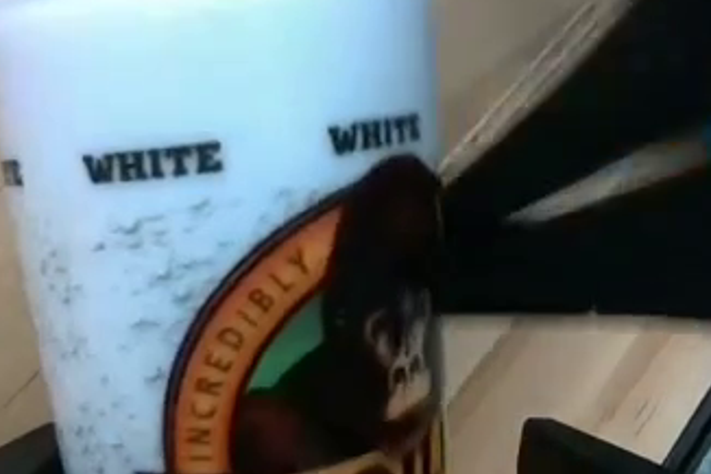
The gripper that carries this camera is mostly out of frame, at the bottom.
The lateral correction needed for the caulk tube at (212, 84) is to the left.
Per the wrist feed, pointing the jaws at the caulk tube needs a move up.
